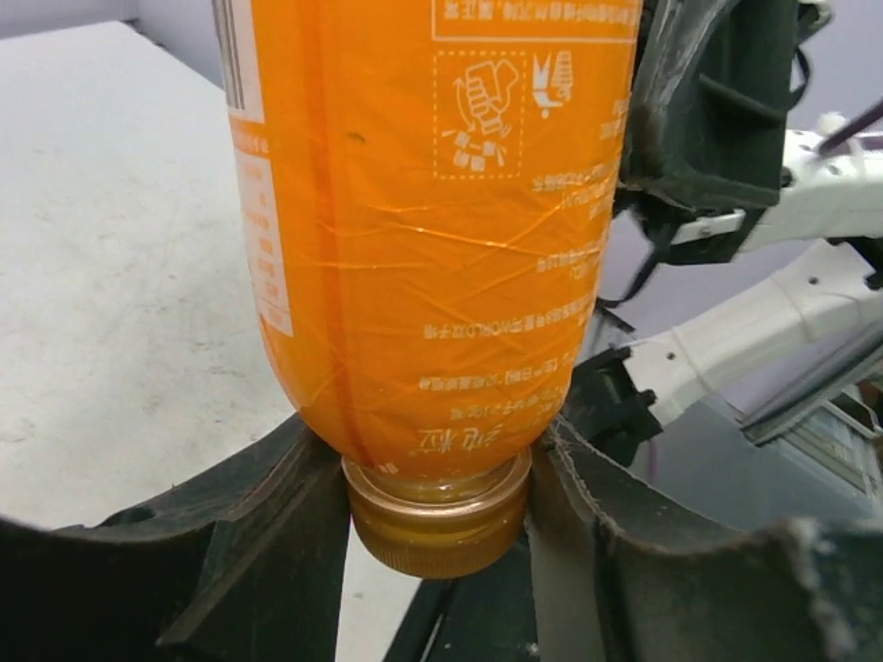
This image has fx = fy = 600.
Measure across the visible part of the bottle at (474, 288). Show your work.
Real size ≈ 5.1 cm
Opposite edges: (254, 288), (595, 288)
Size in the image = 595 - 254 = 341 px
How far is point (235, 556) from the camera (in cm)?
6.8
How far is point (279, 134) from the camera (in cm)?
7.1
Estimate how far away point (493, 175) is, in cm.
7.1
